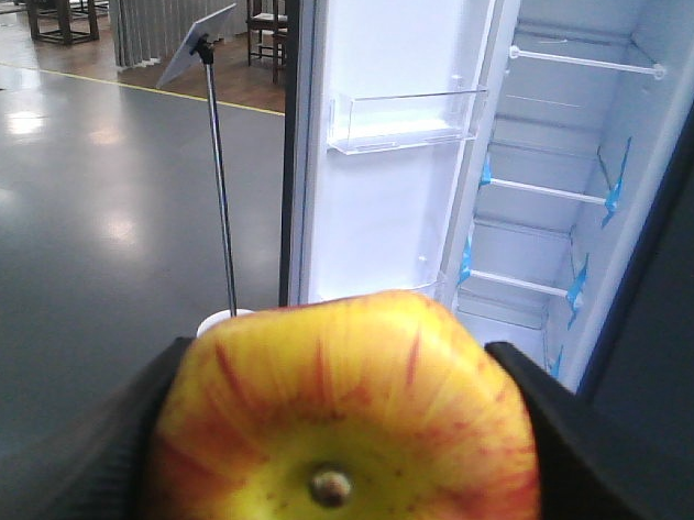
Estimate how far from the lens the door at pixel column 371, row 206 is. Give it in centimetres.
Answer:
100.1
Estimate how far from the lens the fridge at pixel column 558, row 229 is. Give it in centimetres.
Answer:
162.8
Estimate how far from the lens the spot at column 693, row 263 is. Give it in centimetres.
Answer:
102.6
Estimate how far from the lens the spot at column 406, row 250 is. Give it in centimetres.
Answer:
110.9
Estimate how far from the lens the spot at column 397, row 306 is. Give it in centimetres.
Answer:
9.0
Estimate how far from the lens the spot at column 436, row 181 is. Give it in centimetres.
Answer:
104.7
